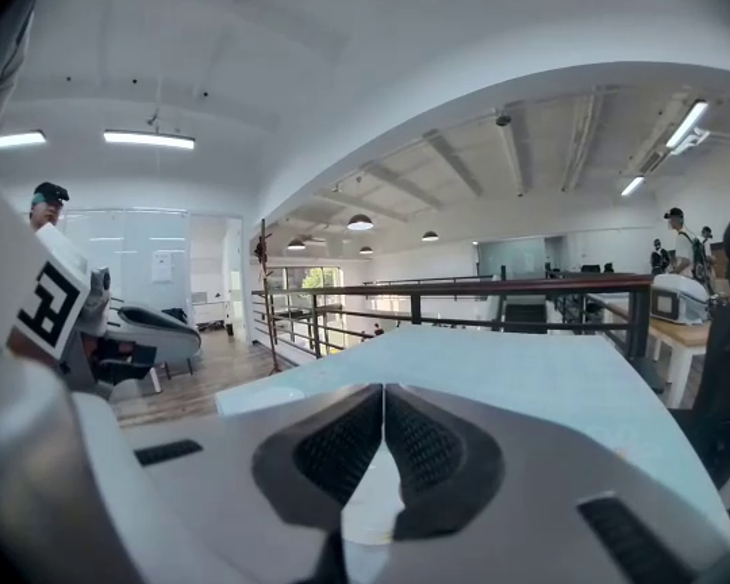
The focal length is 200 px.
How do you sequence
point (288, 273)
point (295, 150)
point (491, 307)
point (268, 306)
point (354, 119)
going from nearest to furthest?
point (354, 119)
point (268, 306)
point (295, 150)
point (491, 307)
point (288, 273)

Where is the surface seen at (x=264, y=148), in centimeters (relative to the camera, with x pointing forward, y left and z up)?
(315.2, 194.3, 266.2)

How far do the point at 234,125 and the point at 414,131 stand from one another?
313.6cm

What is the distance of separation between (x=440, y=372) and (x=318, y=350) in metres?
1.874

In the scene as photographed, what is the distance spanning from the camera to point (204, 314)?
4411 millimetres

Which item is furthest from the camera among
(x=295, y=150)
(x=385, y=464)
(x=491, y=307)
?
(x=491, y=307)

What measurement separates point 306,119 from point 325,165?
3.537ft

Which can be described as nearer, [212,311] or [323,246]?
[212,311]

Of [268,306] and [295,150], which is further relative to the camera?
[295,150]

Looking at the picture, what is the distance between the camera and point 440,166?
410.6 cm

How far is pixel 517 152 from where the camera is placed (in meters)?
2.974

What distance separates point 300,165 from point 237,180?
206.1 cm

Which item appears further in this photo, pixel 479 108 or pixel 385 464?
pixel 479 108

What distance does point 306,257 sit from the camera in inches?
230.33

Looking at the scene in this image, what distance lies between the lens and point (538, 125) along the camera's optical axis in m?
2.128

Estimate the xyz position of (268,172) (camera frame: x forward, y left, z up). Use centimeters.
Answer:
(299.0, 166.6, 199.1)

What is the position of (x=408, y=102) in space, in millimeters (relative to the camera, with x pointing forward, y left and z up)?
(1106, -288, 1366)

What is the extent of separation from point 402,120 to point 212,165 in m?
3.591

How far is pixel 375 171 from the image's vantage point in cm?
420.5

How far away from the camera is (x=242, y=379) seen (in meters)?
2.212

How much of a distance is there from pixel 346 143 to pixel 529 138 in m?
3.718

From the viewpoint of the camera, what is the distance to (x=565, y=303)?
251.6 centimetres

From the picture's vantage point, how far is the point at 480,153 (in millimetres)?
3432
